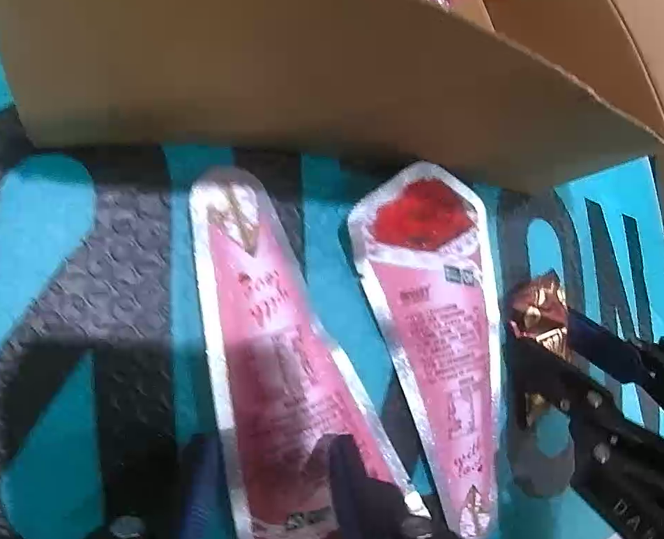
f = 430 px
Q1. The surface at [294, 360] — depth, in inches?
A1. 5.1 inches

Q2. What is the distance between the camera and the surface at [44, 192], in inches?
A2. 4.2 inches

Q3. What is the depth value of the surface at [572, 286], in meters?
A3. 0.217 meters

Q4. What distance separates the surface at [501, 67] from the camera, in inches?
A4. 3.5 inches

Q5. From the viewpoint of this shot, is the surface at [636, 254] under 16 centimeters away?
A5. no

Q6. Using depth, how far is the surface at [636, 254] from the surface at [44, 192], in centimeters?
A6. 36.1 centimeters

